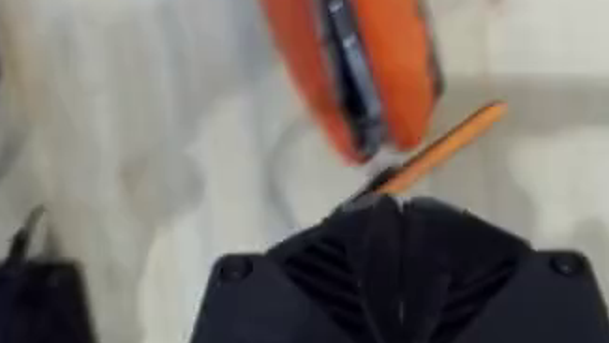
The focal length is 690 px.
1. Find the distance between the spot at pixel [386, 175] and the spot at pixel [593, 257]. Use mm.
Just about 148 millimeters.
2. If I'm looking through this camera, how far away is the spot at pixel [596, 139] in mm?
420 millimeters from the camera.
3. What's the z-distance of the spot at pixel [89, 30] from the camera in mm?
Around 459 millimeters.
4. the depth at the spot at pixel [593, 257] in mm?
It's about 436 millimeters away.
